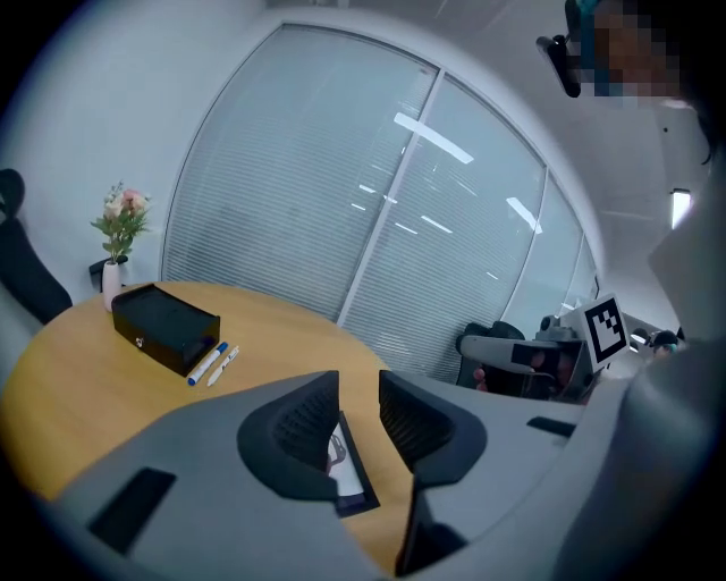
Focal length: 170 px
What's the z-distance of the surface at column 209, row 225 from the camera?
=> About 715 mm
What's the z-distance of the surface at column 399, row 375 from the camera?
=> About 100 mm
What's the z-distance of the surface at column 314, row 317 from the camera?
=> About 810 mm
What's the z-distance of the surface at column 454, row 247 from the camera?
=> About 968 mm
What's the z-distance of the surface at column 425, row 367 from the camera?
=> About 1176 mm
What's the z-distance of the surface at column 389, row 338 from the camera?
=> About 1053 mm
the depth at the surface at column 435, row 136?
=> About 770 mm
